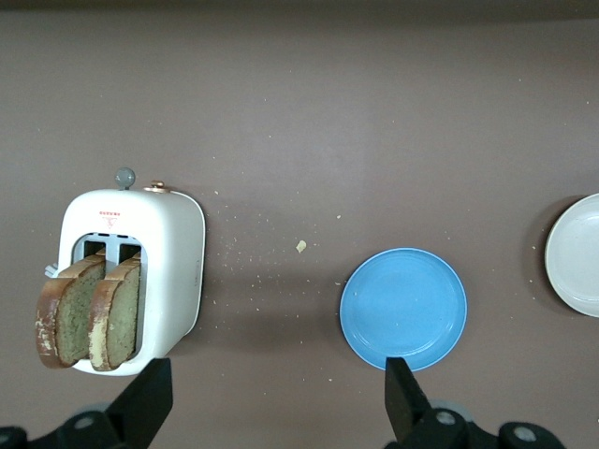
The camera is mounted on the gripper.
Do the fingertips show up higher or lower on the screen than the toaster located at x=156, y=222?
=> The fingertips are lower in the image.
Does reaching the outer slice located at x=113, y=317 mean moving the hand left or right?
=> For the outer slice located at x=113, y=317, it's left.
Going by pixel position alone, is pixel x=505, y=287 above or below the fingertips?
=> Pixel x=505, y=287 appears above the fingertips in the picture.
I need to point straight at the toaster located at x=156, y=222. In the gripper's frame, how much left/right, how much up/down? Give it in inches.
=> Move 6.3 inches left and 1.9 inches up.
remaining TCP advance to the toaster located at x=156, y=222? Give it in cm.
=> Close to 25.9 centimetres.
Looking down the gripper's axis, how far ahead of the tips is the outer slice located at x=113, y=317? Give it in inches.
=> Roughly 7.8 inches ahead of the tips.
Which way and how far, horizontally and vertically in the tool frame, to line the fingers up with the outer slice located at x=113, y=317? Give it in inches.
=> Shift 7.2 inches left and 1.8 inches down.
